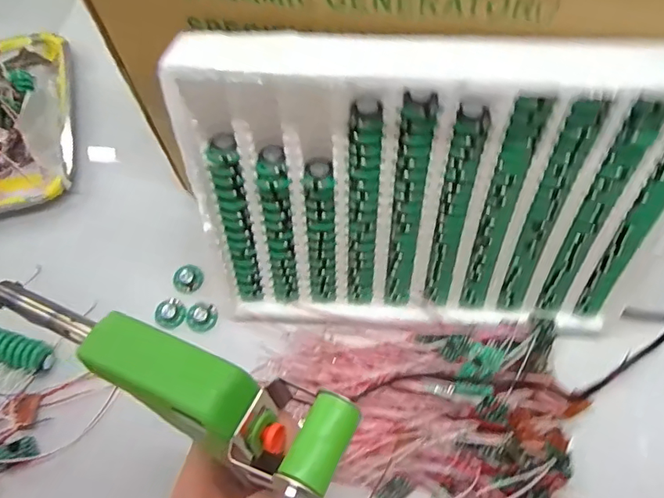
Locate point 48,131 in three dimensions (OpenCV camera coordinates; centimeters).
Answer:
(-32.8, -13.6, 57.3)

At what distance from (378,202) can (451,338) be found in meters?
0.147

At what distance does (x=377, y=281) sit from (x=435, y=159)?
0.441 feet

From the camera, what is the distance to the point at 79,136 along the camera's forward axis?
0.563 metres

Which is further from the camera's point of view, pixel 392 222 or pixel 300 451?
pixel 392 222

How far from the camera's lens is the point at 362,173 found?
348 millimetres

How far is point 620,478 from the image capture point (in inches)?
15.35

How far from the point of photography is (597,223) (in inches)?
14.19

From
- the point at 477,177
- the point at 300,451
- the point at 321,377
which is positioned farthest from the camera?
the point at 321,377

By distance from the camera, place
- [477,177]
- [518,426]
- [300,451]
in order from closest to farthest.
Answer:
[300,451] → [477,177] → [518,426]

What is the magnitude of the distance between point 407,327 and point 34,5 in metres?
0.825

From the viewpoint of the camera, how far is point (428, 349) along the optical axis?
435 mm

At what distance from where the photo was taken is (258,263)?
422 millimetres

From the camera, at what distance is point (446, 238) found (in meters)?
0.388

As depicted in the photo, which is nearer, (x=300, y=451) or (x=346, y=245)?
(x=300, y=451)

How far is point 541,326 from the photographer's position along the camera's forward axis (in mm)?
416

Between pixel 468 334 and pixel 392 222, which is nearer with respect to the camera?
pixel 392 222

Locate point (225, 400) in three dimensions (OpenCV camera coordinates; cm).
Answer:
(-4.2, 6.0, 19.7)

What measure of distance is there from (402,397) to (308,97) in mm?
254

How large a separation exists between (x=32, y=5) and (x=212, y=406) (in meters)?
0.896

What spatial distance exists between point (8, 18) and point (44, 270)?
539 mm

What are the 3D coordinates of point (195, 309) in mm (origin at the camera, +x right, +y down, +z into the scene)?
(-129, 57, 470)

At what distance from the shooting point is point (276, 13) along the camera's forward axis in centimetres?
30.8
